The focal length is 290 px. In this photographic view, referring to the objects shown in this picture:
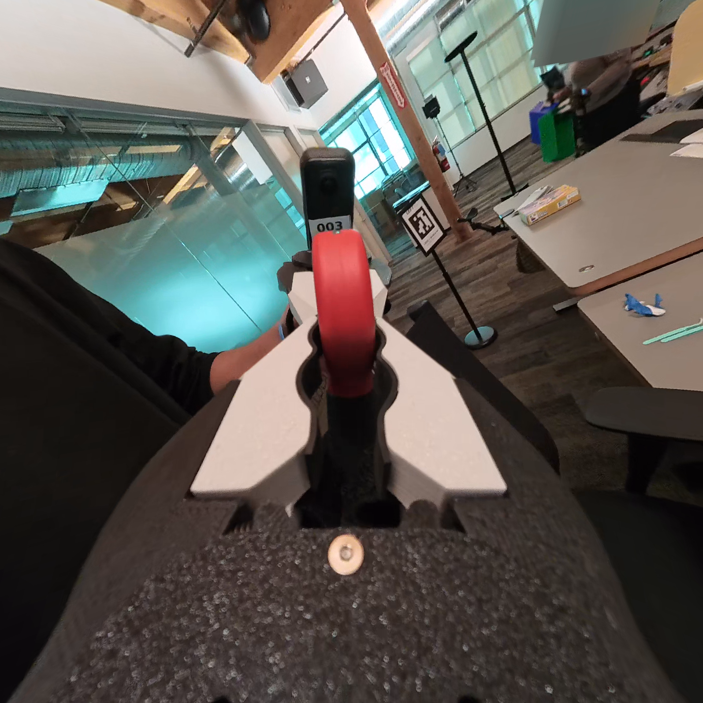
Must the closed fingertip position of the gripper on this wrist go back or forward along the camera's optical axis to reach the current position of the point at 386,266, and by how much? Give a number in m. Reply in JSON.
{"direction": "forward", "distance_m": 0.102}

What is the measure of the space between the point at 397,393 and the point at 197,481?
0.184ft

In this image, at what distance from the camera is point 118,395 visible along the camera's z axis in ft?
0.953

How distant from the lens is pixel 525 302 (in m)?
2.240

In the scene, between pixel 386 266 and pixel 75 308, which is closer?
pixel 386 266

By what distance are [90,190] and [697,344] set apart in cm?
354.0

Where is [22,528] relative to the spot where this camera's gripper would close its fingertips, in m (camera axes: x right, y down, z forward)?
(-0.214, 0.131, 0.041)

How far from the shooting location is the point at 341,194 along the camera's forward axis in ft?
0.822

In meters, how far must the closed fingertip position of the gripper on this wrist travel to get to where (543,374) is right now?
1.843

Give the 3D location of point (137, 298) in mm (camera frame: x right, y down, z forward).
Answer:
(-1090, -270, 1505)

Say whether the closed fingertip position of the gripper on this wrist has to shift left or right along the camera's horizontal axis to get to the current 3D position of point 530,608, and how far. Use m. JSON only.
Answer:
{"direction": "right", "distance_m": 0.027}

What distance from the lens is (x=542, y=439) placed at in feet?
1.942

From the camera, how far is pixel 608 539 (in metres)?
0.566

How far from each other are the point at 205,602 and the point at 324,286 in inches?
3.57

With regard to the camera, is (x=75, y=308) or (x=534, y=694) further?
(x=75, y=308)

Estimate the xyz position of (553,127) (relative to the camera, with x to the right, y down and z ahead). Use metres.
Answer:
(2.337, -2.591, 3.414)

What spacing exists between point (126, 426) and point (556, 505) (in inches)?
13.31

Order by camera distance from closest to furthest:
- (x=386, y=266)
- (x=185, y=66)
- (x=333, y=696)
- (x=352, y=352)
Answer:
(x=333, y=696)
(x=352, y=352)
(x=386, y=266)
(x=185, y=66)

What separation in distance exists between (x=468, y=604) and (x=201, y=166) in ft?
9.880

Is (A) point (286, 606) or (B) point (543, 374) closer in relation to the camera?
(A) point (286, 606)

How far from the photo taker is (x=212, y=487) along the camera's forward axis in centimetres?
6.4

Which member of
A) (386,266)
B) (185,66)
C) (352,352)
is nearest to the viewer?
(352,352)

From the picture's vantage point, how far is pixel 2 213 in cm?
197.7

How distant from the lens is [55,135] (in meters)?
1.529

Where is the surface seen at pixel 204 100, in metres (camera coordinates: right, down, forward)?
(-1.184, -2.020, 2.370)

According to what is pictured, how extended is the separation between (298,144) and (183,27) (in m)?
1.548

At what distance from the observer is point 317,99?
14.938ft
